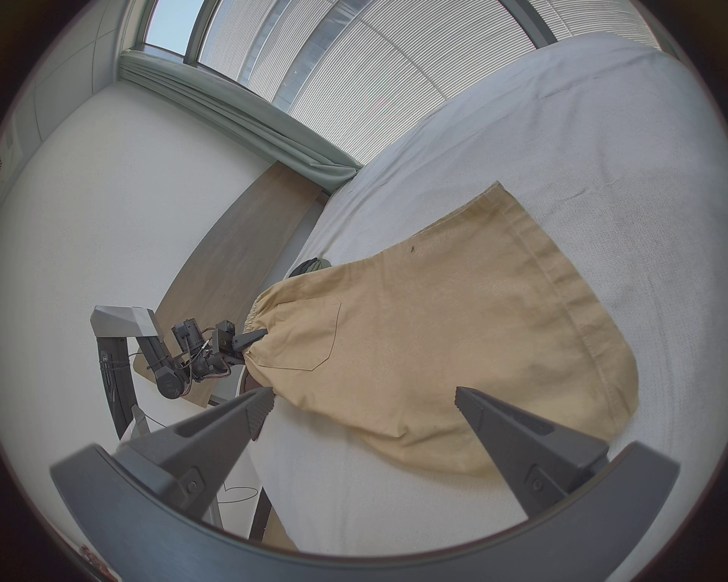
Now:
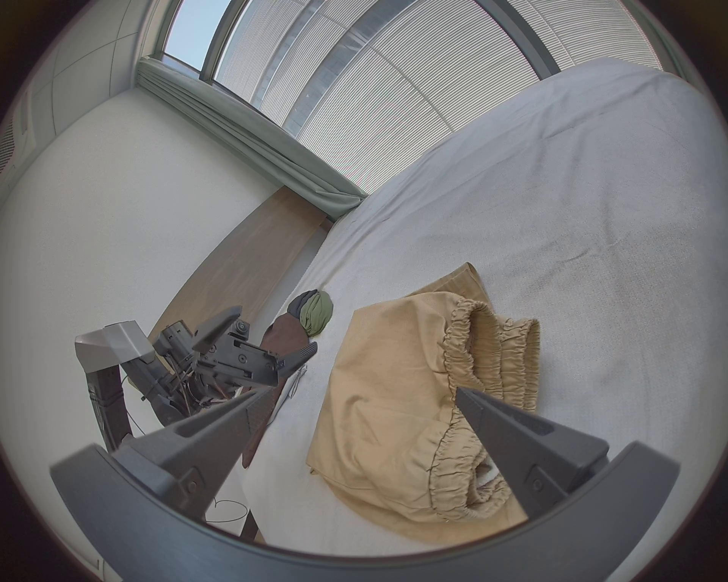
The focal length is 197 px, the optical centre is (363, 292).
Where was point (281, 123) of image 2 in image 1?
[270, 100]
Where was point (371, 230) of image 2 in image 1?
[368, 196]
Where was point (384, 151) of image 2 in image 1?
[378, 120]
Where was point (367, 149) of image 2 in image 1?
[361, 119]
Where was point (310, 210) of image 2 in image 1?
[305, 184]
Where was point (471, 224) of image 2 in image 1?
[470, 176]
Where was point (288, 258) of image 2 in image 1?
[286, 233]
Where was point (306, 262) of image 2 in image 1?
[304, 236]
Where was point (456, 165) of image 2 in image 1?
[453, 127]
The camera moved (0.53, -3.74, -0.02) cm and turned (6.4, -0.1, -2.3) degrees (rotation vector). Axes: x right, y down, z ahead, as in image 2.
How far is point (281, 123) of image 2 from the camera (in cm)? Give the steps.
Same point in image 1: (270, 100)
Lens distortion: too large to triangulate
Depth ≈ 99.5 cm
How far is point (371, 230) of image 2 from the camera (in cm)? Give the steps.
Same point in image 1: (368, 196)
Lens distortion: small
With the camera's turn undone = (368, 196) rotated by (-6.4, 0.1, 2.3) degrees = (371, 222)
Disparity in y = 222 - 230 = -8 px, too small to triangulate
Depth ≈ 64.3 cm
